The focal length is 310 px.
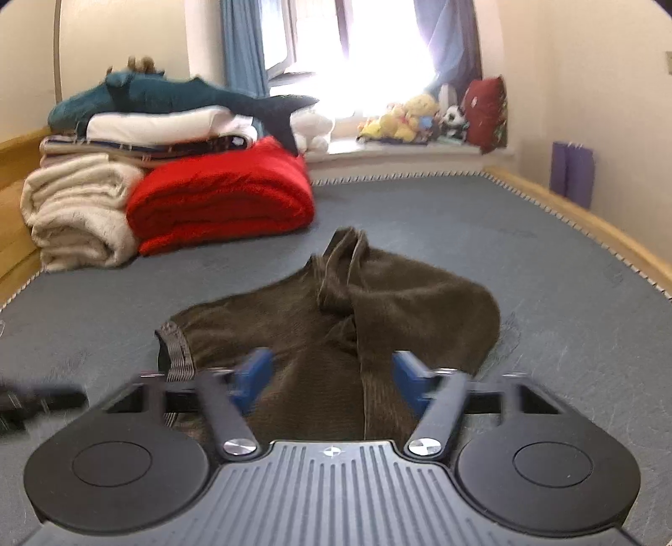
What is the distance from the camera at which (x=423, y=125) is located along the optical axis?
1.38 meters

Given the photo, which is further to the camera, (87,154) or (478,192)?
(478,192)

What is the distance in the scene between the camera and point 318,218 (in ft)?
3.23

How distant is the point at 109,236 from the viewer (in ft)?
2.57

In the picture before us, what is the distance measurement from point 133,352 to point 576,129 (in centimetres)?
177.5

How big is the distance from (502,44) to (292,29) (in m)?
1.24

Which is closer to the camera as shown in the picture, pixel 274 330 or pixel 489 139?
pixel 274 330

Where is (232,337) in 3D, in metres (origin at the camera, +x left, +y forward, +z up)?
(0.169, 0.486, -0.086)

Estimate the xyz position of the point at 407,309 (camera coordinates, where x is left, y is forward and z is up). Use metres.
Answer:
(-0.110, 0.485, -0.039)

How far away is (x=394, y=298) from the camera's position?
1.637ft

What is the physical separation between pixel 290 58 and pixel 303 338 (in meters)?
1.81

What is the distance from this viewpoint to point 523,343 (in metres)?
0.44

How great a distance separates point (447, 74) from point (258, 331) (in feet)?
5.60

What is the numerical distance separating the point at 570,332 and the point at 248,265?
2.359 ft

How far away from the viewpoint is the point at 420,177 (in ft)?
4.44

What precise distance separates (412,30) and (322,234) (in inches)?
69.12

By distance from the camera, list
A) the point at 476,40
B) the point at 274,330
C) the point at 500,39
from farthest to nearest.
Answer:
the point at 476,40 > the point at 500,39 > the point at 274,330

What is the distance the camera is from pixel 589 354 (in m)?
0.39

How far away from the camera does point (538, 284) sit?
1.870 feet

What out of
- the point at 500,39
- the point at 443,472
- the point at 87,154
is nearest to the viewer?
the point at 443,472

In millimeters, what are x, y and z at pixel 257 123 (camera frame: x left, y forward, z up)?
(272, 945, 548)

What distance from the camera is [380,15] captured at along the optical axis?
1508 millimetres

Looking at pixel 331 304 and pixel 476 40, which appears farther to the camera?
pixel 476 40
